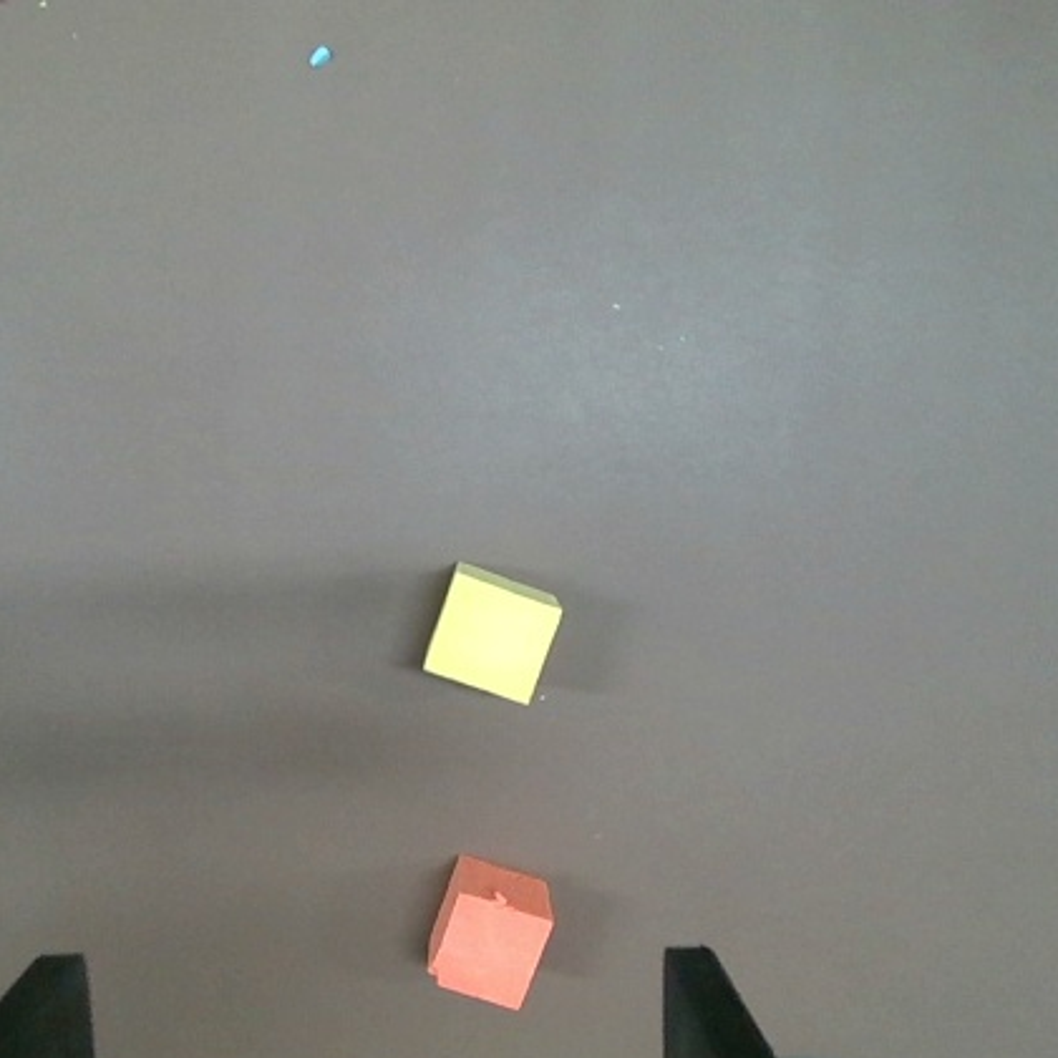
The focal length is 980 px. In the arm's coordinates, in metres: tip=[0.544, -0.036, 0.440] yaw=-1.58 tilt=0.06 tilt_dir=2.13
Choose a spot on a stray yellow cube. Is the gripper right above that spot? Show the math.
Stray yellow cube: pixel (497, 623)
Where the gripper would land: (452, 614)
Gap right in the picture ≈ 0.025 m
Gap up in the picture ≈ -0.005 m
Picture right, in the arm's axes = (cos(yaw), sin(yaw)) = (cos(-1.58), sin(-1.58)) = (-0.009, -1.000)
Picture up, in the arm's axes = (-sin(yaw), cos(yaw)) = (1.000, -0.009)
Move = gap right * picture right + gap up * picture up = 0.025 * (-0.009, -1.000) + (-0.005) * (1.000, -0.009) = (-0.005, -0.025) m
Target = tip + move = (0.544, -0.036) + (-0.005, -0.025) = (0.539, -0.061) m
Distance to move = sqrt((-0.005)^2 + (-0.025)^2) = 0.025 m
Lined up (within 0.02 m)? 0.025 >= 0.02, so no
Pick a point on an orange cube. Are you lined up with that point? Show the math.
Orange cube: pixel (497, 920)
Where the gripper would land: (452, 614)
Gap right in the picture ≈ 0.025 m
Gap up in the picture ≈ -0.182 m
Picture right, in the arm's axes = (cos(yaw), sin(yaw)) = (cos(-1.58), sin(-1.58)) = (-0.009, -1.000)
Picture up, in the arm's axes = (-sin(yaw), cos(yaw)) = (1.000, -0.009)
Move = gap right * picture right + gap up * picture up = 0.025 * (-0.009, -1.000) + (-0.182) * (1.000, -0.009) = (-0.182, -0.023) m
Target = tip + move = (0.544, -0.036) + (-0.182, -0.023) = (0.362, -0.059) m
Distance to move = sqrt((-0.182)^2 + (-0.023)^2) = 0.183 m
Lined up (within 0.02 m)? 0.183 >= 0.02, so no
